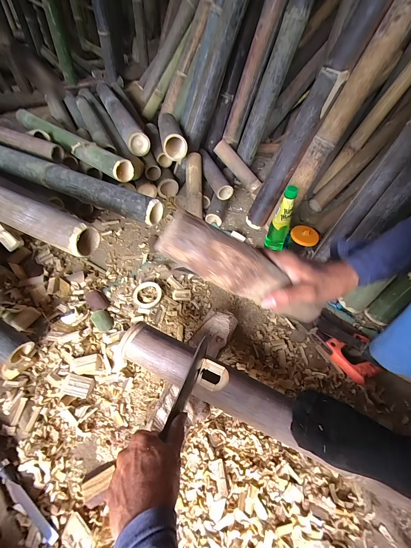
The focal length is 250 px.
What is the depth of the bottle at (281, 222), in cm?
69.8
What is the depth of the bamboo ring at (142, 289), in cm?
63.2
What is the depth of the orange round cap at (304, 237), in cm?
70.9
